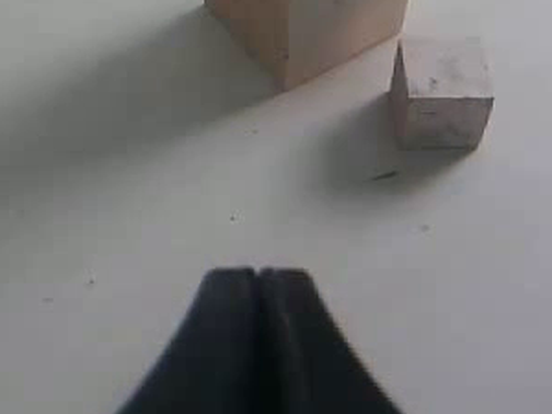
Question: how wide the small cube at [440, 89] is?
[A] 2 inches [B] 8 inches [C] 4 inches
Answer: [A]

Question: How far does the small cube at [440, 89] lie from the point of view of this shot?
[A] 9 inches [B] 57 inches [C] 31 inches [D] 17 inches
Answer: [D]

